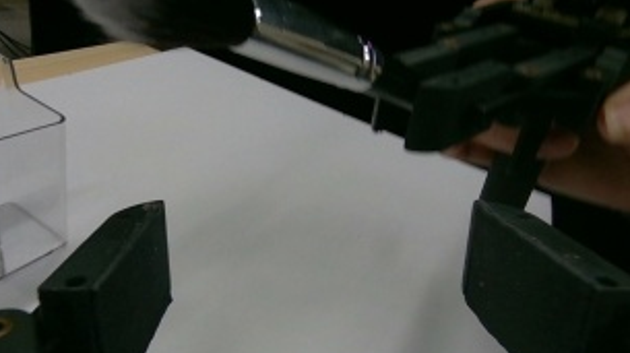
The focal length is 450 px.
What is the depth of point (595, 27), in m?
0.174
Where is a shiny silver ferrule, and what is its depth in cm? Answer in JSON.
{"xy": [296, 42], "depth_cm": 9.8}
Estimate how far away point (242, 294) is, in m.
0.281
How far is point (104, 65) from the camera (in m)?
0.562
